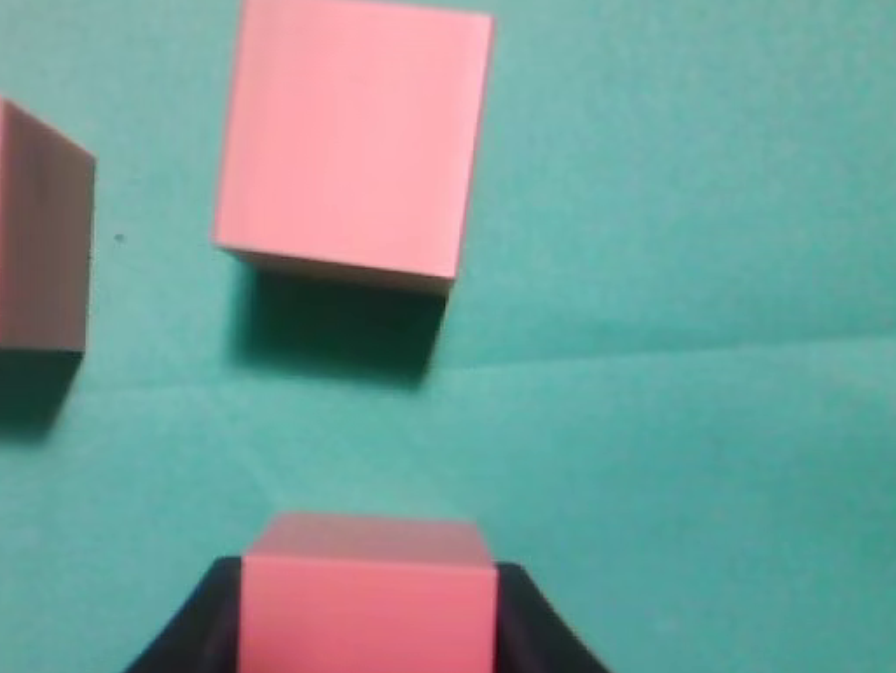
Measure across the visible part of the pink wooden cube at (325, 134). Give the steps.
Real size ≈ 2.9 cm
Edges: (229, 121), (474, 155)
Size in pixels = sqrt((474 - 229)^2 + (155 - 121)^2) = 247 px
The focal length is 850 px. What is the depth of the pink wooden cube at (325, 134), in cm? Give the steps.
Distance from the camera = focal length * real size / size in pixels = 850 * 2.9 / 247 = 10.0 cm
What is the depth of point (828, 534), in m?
0.126
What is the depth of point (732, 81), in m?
0.125
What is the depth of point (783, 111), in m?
0.125
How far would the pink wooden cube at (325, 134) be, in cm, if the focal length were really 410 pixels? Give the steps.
Distance from the camera = focal length * real size / size in pixels = 410 * 2.9 / 247 = 4.8 cm
